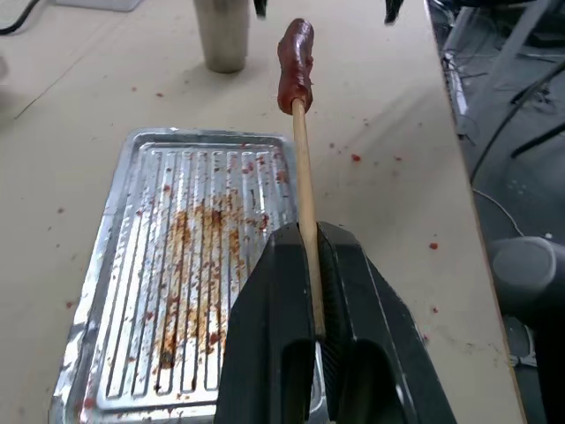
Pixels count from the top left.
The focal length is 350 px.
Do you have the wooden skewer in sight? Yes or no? Yes.
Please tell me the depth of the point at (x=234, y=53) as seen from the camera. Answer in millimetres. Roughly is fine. Roughly 368 millimetres.
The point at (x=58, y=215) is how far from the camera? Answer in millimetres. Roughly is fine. Roughly 257 millimetres.
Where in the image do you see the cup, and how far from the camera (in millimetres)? (x=222, y=34), 353 millimetres
